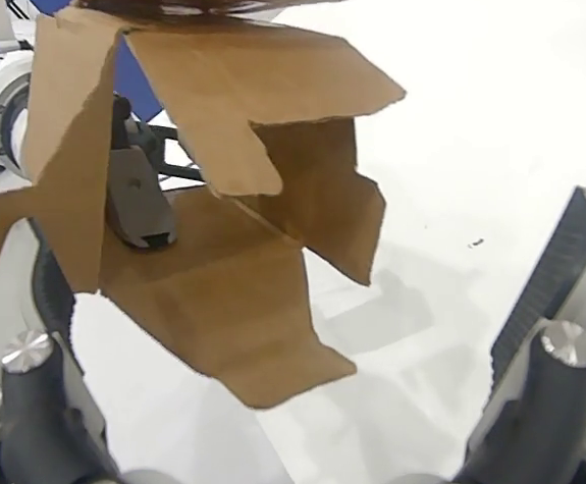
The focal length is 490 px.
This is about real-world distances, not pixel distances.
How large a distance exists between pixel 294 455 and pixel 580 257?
0.981ft

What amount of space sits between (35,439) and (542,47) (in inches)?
20.37

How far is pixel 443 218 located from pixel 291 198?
241mm

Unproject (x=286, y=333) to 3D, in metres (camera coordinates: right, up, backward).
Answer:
(-0.001, -0.030, -0.173)

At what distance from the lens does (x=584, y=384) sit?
75 mm

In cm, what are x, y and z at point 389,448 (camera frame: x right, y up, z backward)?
(6.3, -12.8, -32.7)

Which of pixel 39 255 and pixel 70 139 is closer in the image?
pixel 39 255

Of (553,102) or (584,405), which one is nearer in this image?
(584,405)

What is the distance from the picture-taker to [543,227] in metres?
0.361

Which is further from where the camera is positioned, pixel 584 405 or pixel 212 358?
pixel 212 358

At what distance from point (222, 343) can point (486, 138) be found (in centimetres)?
34.3

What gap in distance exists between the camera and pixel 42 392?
0.077m

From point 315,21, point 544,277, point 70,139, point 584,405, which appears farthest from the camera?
point 315,21

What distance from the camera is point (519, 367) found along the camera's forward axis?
8.2cm

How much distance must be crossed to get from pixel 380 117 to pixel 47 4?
1.135m

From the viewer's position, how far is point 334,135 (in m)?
0.165

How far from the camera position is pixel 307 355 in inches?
6.54

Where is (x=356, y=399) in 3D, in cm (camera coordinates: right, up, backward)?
(4.5, -10.5, -35.1)

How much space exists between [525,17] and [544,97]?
0.122 metres

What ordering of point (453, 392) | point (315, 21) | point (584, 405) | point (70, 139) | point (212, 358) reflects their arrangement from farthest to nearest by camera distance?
point (315, 21) → point (453, 392) → point (212, 358) → point (70, 139) → point (584, 405)

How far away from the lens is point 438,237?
1.285ft

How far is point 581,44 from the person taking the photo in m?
0.436

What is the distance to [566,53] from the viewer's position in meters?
0.438
